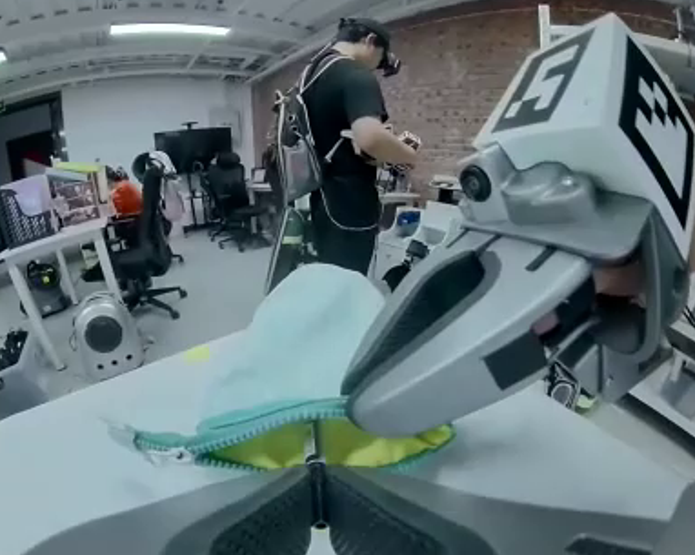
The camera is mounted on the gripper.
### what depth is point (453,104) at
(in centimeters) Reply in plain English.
Point (453,104) lies at roughly 219.3 centimeters from the camera.

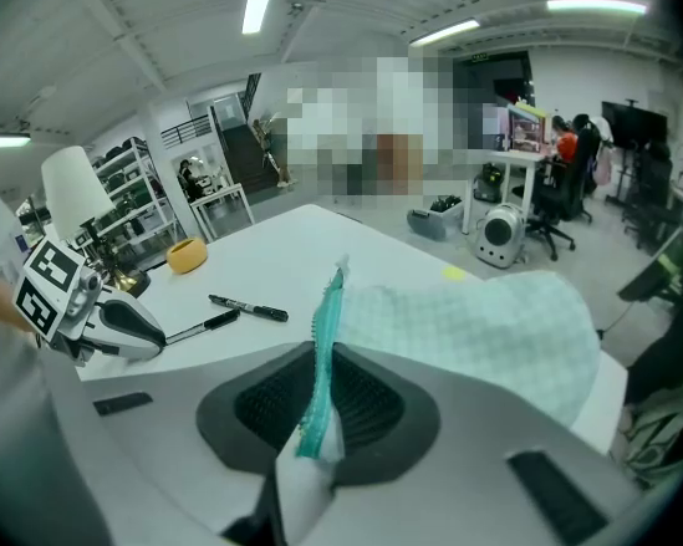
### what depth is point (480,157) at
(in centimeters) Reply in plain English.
Point (480,157) lies at roughly 111.8 centimeters from the camera.

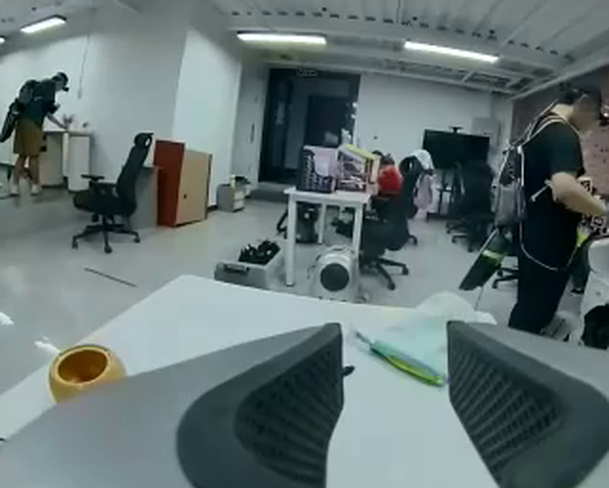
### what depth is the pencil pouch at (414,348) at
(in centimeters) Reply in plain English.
The pencil pouch at (414,348) lies at roughly 43.1 centimeters from the camera.

